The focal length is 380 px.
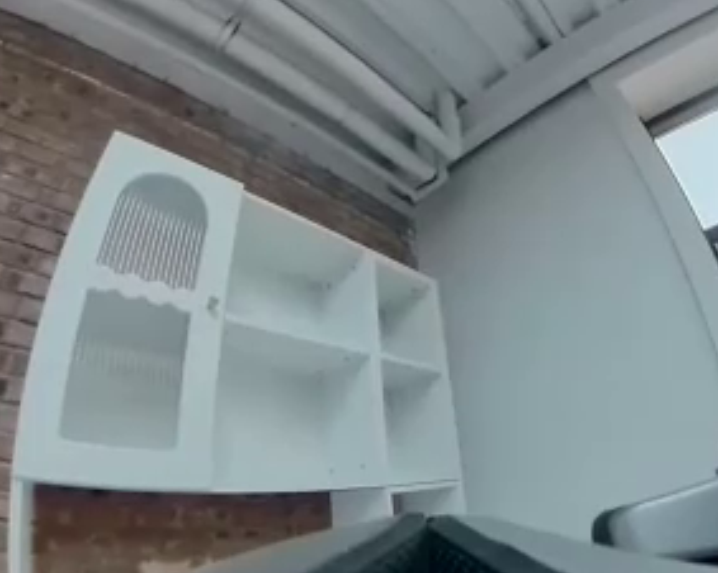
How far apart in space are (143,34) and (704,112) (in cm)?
223.8

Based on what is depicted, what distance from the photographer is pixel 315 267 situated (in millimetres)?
1189

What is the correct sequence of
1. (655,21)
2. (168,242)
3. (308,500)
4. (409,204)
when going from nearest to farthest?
(168,242)
(308,500)
(655,21)
(409,204)

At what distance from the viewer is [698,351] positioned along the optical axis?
2.755 feet

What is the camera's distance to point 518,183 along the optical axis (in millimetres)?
1563

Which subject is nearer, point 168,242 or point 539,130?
point 168,242

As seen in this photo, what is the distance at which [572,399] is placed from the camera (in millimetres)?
1090

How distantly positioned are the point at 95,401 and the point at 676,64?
7.416ft

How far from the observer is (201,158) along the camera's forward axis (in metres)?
1.291

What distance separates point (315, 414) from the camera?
41.98 inches

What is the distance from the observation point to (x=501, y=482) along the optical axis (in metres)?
1.167

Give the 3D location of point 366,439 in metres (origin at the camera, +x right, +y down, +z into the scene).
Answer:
(0.011, 0.377, 0.894)

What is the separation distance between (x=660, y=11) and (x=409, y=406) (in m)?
1.877

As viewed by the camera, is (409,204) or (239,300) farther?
(409,204)

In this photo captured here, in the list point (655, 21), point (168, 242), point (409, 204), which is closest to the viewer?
point (168, 242)

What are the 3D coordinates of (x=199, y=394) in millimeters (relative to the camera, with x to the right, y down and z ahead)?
(-282, 181, 640)

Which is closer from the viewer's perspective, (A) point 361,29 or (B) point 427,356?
(B) point 427,356

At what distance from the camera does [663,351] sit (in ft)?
3.017

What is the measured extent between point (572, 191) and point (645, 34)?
2.641 ft

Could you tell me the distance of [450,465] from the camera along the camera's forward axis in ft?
3.313

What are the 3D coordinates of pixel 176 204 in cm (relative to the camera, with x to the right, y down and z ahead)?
(-38.0, -17.4, 78.2)

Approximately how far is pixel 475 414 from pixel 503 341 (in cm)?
30.5

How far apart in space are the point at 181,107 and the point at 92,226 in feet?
2.886
